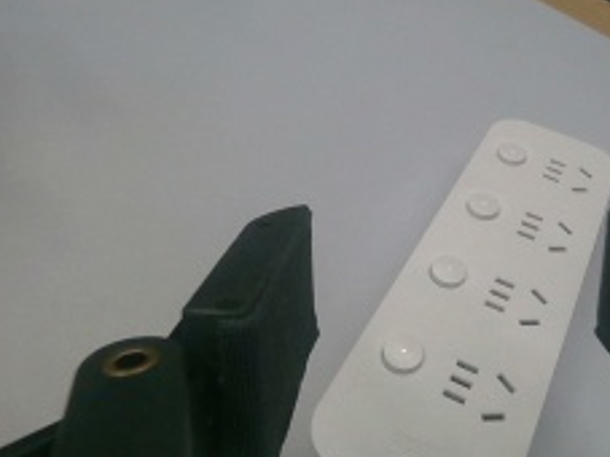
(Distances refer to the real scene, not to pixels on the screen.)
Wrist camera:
- Distance, pixel <159, 22> to pixel <122, 232>? Tell me briefly.
- Estimated: 19.7 cm.
- strip visible? True or false?
- true
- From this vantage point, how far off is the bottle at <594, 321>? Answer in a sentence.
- I can't find the bottle in this picture.
- Guess how far pixel <581, 60> is from the lens. Tell me briefly.
- Depth: 40.2 cm.
